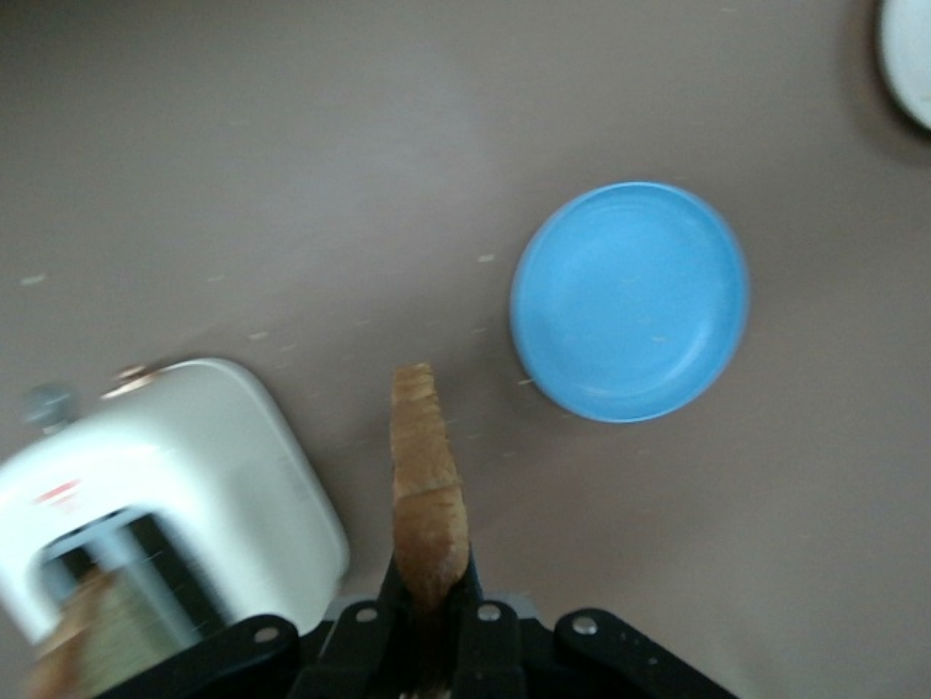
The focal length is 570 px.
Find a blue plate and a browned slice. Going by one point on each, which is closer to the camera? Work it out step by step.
Blue plate: pixel (632, 297), depth: about 48.3 cm
Browned slice: pixel (431, 527), depth: about 12.8 cm
Depths: 12.8 < 48.3
Answer: browned slice
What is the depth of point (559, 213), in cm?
46.6
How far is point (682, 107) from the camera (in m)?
0.462
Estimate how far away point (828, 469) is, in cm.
54.7
